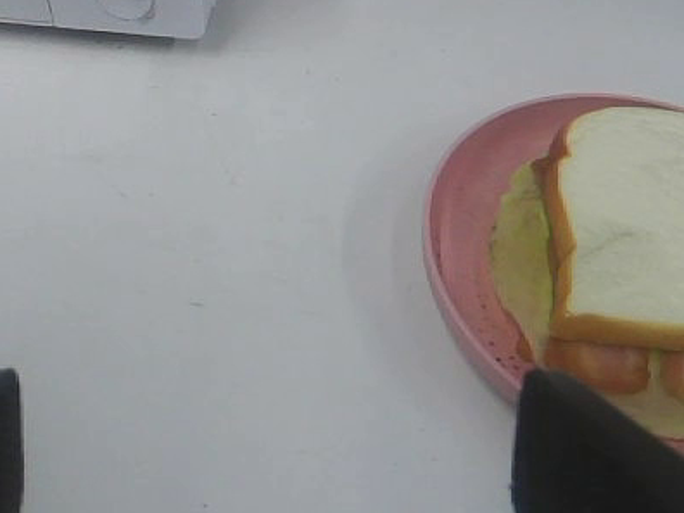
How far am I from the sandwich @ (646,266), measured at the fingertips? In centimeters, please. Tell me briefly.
30.3cm.
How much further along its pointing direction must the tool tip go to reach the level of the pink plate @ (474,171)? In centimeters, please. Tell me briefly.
32.7cm in the pointing direction.
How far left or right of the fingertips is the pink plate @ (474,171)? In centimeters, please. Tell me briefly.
Probably 11.3cm to the right.
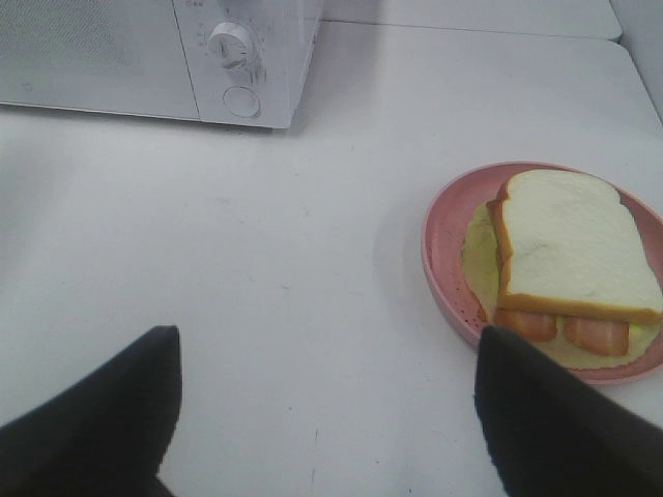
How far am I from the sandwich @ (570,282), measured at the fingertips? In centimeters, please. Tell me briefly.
30.0cm.
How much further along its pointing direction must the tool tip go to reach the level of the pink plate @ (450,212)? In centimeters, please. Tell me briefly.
32.4cm in the pointing direction.
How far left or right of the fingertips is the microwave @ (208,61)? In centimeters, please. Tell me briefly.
Probably 10.3cm to the left.
